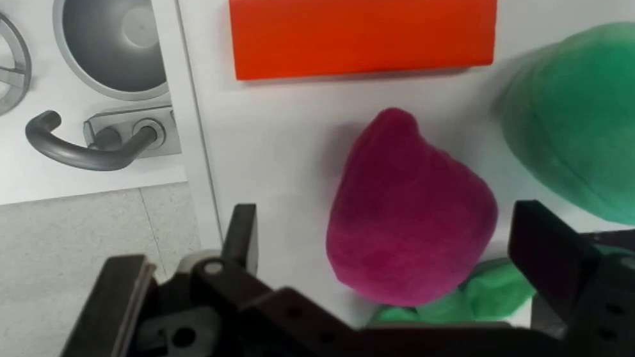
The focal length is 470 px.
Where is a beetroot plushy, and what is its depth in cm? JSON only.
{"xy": [410, 215], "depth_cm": 15.5}
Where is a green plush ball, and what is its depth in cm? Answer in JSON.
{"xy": [616, 126], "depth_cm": 13.4}
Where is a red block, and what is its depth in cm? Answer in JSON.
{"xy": [363, 29], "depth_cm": 16.4}
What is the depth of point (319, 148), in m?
0.188
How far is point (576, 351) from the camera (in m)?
0.078
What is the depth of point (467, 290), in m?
0.196
